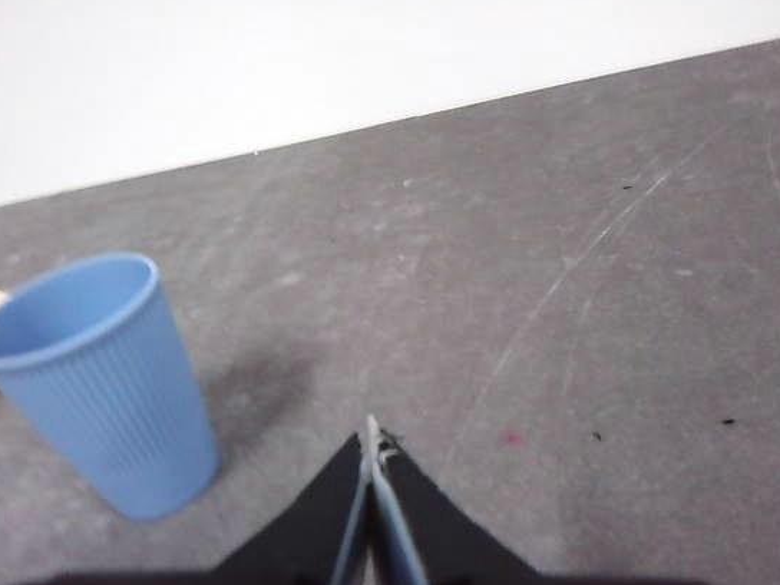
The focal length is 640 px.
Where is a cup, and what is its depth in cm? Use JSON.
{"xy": [96, 384], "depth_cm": 25.8}
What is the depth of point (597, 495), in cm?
25.9
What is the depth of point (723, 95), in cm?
55.1
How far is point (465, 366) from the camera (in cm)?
34.6
